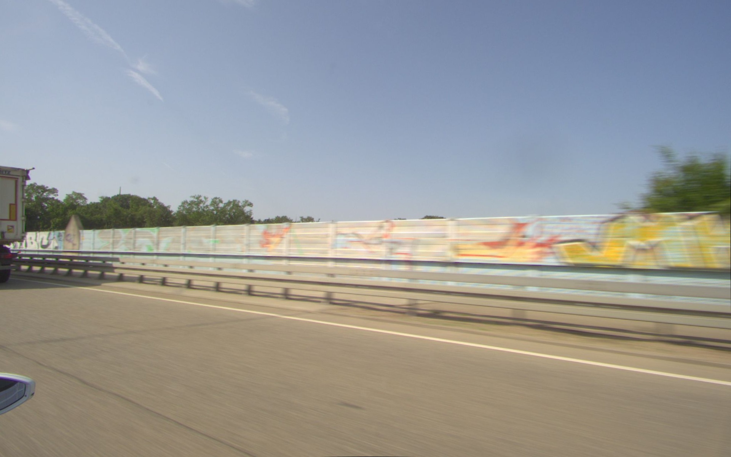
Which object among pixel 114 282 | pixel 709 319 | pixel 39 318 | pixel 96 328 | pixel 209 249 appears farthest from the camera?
pixel 209 249

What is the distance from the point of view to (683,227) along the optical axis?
296 inches

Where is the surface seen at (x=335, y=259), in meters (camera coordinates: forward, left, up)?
(11.99, 0.99, -0.75)

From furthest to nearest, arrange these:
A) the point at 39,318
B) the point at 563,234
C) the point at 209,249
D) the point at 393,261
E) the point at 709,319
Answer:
1. the point at 209,249
2. the point at 393,261
3. the point at 563,234
4. the point at 39,318
5. the point at 709,319

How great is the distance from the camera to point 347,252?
38.5ft

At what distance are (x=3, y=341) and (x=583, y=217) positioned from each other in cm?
1087

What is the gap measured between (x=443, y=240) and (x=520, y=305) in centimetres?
421

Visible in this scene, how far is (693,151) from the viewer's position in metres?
9.64

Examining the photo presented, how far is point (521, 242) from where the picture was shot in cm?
912

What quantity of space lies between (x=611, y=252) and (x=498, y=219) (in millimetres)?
2516

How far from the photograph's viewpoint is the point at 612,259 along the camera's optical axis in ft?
26.6

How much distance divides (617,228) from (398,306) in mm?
5058

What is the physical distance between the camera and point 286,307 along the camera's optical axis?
8151 mm

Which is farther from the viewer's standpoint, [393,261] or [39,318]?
[393,261]

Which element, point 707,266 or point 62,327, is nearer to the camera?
point 62,327

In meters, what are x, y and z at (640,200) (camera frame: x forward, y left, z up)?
(10.89, -8.00, 0.99)

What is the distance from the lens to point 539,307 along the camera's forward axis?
5.95 m

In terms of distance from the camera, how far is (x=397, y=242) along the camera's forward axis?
10846 millimetres

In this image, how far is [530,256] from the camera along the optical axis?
29.5 ft

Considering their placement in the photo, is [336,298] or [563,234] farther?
[336,298]

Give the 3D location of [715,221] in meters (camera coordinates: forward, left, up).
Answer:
(7.25, -6.79, 0.27)

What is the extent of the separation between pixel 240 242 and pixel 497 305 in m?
10.8

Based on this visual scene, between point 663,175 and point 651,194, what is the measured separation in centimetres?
61
